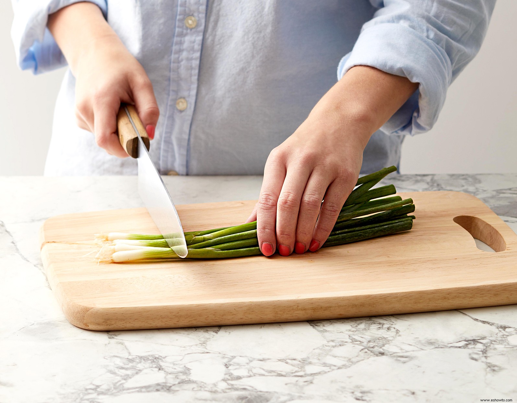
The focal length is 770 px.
physical length of the bundle of green onion at x=244, y=241:
28 cm.
